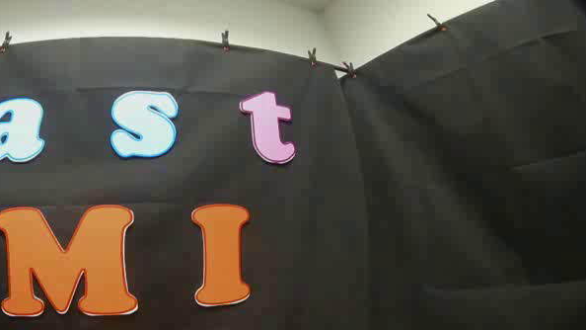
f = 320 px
[request] Tell me the distance from the viewpoint to the black cloth wall seen at (456,218).
[reply] 85.4 cm.
[request] between pixel (476,283) and pixel (347,41) which is further from camera
[reply] Pixel (347,41).
[request] Does pixel (307,79) appear closer to the camera than pixel (69,264) in this picture? Yes or no?
[reply] No.
[request] In this picture, how far from the camera is pixel (307,128)?
[reply] 116.1 cm.
